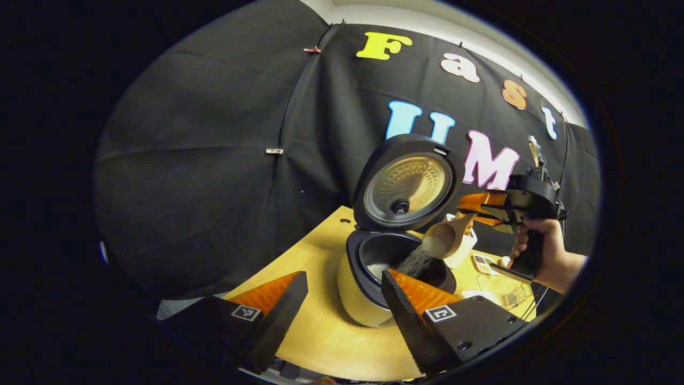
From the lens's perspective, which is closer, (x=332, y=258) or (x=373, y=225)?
(x=373, y=225)

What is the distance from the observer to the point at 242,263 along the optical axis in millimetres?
811

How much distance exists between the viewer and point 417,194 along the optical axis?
1.205 ft

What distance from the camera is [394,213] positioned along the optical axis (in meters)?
0.389

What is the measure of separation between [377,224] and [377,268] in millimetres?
134

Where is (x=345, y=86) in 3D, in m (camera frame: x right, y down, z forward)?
(0.001, -0.628, 0.691)

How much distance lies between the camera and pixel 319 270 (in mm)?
424

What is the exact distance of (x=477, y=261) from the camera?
54.9 centimetres

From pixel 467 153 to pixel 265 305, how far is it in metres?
0.912

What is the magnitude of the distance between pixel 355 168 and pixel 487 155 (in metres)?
0.688

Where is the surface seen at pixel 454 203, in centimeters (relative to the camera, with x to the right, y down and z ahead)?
(54.3, 3.8, 72.6)

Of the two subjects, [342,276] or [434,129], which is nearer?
[342,276]

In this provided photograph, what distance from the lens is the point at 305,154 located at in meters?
0.840

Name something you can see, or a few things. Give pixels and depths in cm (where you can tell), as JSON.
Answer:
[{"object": "inner pot", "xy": [382, 256], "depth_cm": 40.4}, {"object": "wire holder", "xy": [515, 297]}, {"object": "wooden spoon", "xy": [448, 238]}, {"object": "rice cooker", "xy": [368, 299], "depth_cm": 22.0}]

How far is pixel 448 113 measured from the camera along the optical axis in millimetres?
614

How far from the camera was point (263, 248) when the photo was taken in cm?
94.6

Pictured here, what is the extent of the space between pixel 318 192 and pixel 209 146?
0.600m

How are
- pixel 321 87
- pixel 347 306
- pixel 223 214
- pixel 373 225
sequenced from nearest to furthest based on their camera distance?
pixel 347 306 → pixel 373 225 → pixel 223 214 → pixel 321 87
